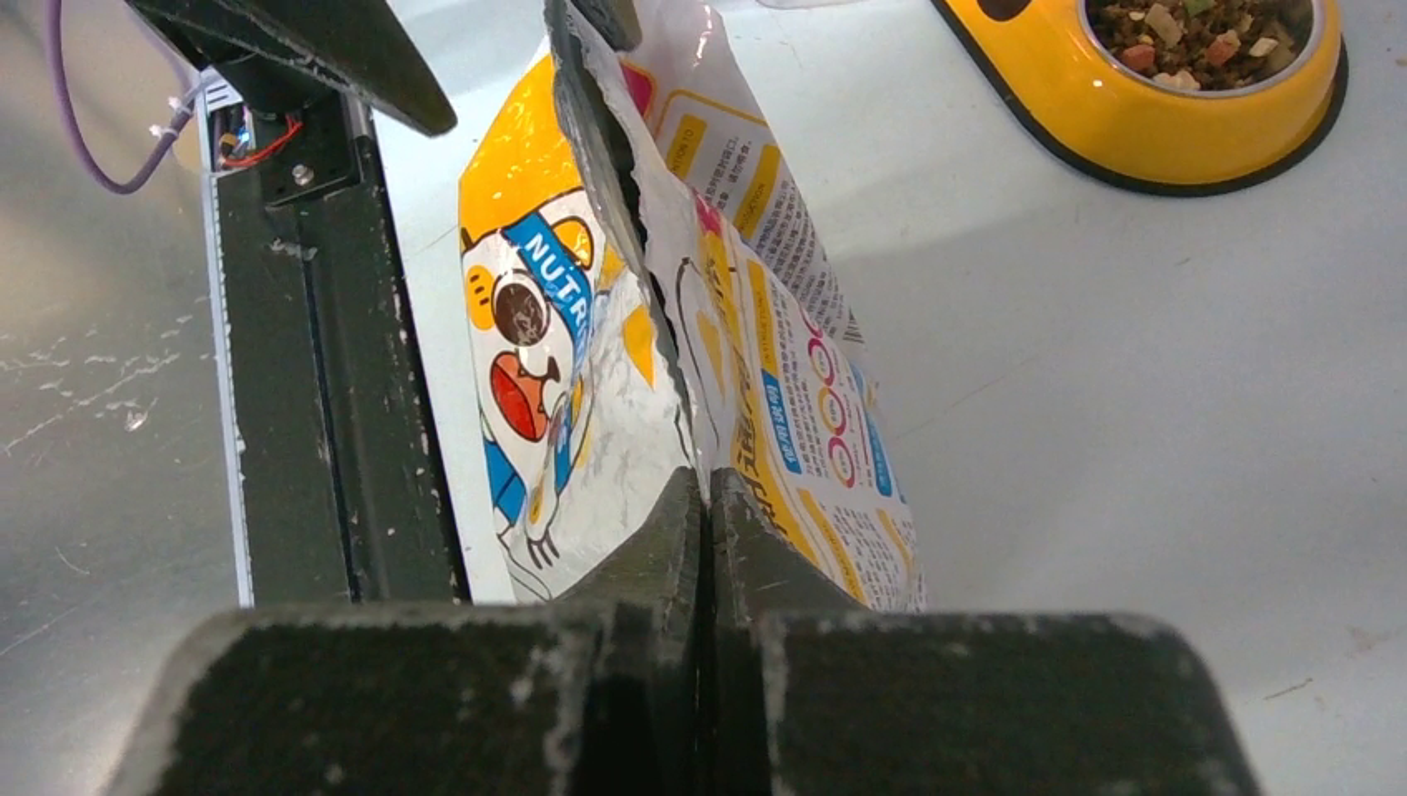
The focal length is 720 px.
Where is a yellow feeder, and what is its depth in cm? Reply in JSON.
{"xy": [1170, 141], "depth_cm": 42.8}
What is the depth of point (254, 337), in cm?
47.5
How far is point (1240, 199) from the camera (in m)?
0.44
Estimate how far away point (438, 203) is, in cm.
50.1
